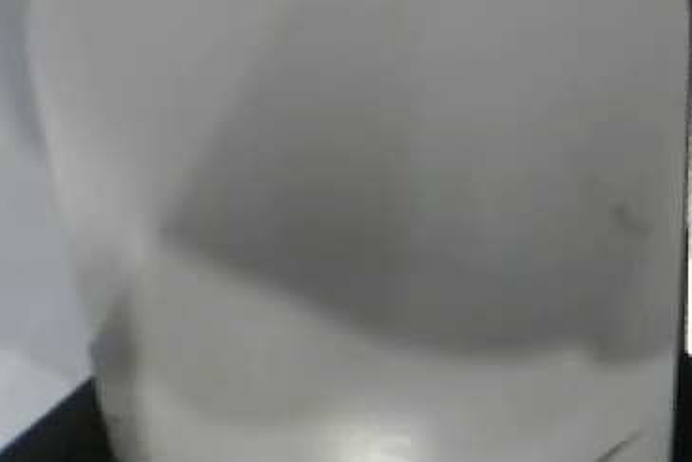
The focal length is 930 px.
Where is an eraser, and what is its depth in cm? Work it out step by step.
Location: (383, 280)
Endpoints: (92, 288), (677, 288)
Span in the image = 677 - 92 = 585 px
Physical span ≈ 6.0 cm
Distance from the camera = focal length * physical span / span in the image = 930 * 6.0 / 585 = 9.5 cm
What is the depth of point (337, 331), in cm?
9.7
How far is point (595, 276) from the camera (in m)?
0.095
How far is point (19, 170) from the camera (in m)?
0.125
